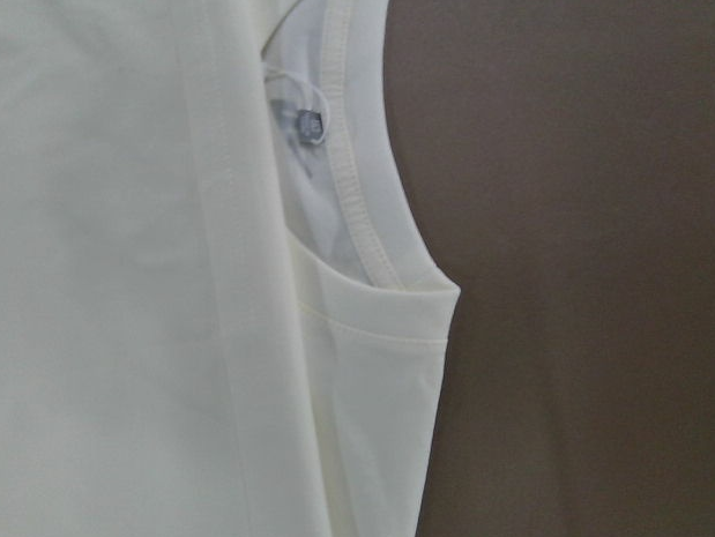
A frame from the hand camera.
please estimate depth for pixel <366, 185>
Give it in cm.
roughly 23.6 cm
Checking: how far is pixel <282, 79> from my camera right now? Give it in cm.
roughly 24.2 cm
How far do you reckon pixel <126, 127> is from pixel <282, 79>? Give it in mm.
roughly 75 mm
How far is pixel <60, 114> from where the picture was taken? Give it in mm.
roughly 247 mm
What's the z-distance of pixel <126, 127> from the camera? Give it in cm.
roughly 24.5 cm
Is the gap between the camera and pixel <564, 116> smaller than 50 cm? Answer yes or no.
yes
